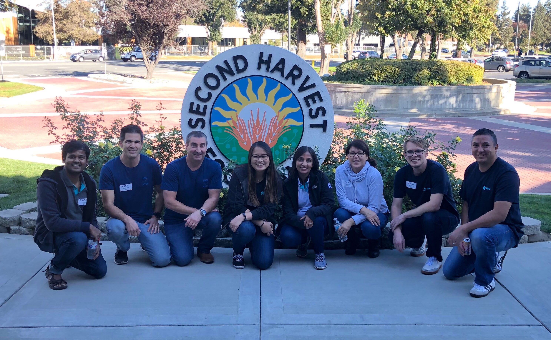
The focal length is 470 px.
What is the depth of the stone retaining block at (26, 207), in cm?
506.2
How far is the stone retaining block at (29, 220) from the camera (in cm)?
475.0
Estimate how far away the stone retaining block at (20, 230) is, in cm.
478.9
